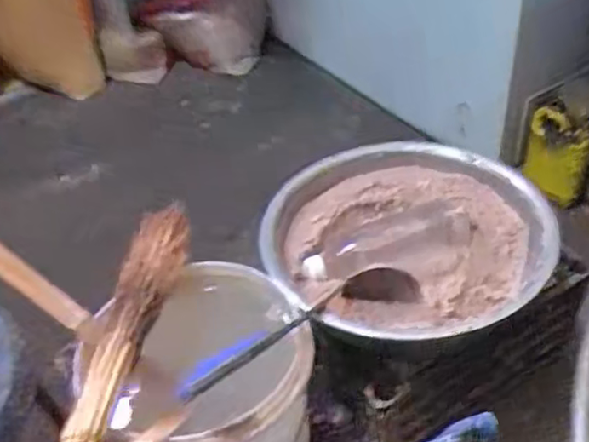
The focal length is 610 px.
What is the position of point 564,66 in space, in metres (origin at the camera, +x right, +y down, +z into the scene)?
(0.630, -0.363, 1.358)

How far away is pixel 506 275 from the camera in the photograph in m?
0.87

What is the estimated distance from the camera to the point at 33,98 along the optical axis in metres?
2.71

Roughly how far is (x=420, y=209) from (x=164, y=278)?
14.96 inches

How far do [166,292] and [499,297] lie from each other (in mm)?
462

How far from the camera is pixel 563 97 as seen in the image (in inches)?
49.81

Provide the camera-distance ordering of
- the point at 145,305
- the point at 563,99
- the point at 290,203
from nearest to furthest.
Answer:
the point at 145,305
the point at 290,203
the point at 563,99

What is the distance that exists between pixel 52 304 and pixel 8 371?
162 mm

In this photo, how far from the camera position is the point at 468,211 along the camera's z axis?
898 millimetres

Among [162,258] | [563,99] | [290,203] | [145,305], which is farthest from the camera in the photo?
[563,99]

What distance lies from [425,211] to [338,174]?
166 mm

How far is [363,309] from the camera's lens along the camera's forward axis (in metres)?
0.86

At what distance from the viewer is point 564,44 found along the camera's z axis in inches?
51.54

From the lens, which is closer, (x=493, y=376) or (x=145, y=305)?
(x=145, y=305)

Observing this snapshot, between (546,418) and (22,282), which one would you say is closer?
(22,282)

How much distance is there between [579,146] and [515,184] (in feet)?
1.64

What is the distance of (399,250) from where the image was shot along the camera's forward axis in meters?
0.88

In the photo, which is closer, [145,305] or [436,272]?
[145,305]

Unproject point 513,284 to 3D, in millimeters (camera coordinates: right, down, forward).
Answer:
(321, 93, 856)

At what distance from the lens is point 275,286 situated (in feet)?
2.81

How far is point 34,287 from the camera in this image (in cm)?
78.7

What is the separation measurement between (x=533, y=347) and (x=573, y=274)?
0.15 m

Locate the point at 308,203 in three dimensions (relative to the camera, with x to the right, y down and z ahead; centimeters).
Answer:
(2.5, -2.6, 95.4)
